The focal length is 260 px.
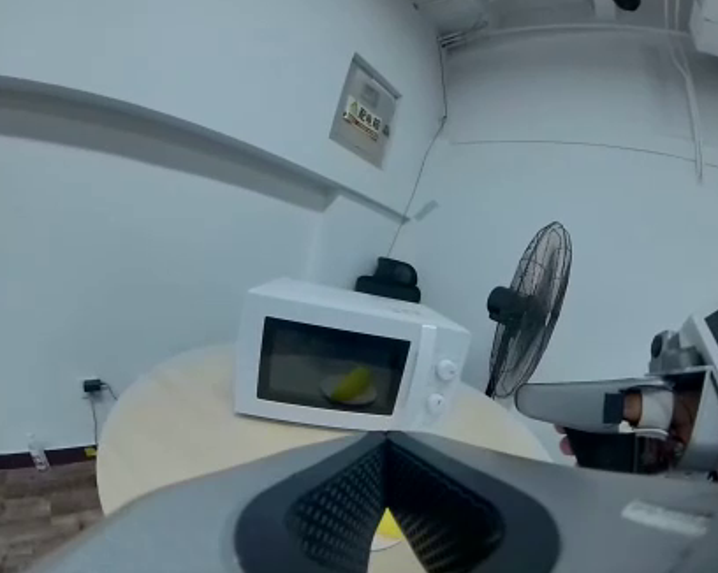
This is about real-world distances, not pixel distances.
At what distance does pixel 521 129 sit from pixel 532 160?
0.268 meters

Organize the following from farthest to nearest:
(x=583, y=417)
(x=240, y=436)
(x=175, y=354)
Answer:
(x=175, y=354), (x=240, y=436), (x=583, y=417)

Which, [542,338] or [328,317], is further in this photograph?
[542,338]

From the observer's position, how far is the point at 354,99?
139.1 cm

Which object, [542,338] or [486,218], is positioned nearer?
[542,338]

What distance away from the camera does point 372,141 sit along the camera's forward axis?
5.065 feet

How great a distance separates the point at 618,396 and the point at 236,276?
141.2cm

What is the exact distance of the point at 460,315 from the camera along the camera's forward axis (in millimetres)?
1649

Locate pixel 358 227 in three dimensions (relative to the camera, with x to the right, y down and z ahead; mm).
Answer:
(-7, -379, 1689)

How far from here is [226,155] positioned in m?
1.120

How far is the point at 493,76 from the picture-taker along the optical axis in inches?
63.30

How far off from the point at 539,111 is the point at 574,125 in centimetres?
26.4

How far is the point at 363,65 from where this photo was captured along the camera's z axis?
1358 mm

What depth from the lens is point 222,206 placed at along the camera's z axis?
116.8 cm

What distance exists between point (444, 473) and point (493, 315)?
3.996 ft

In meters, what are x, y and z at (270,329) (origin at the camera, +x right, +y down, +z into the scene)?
(-0.160, 0.076, 0.463)

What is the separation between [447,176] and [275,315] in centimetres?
179.8

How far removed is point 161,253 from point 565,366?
207.5 centimetres

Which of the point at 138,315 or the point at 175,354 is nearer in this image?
the point at 138,315

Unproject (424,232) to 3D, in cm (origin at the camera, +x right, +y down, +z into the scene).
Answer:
(48.0, -39.9, 189.9)

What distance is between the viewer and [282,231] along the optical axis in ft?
4.655

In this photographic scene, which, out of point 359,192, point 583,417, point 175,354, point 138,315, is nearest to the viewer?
point 583,417

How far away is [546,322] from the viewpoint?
999mm
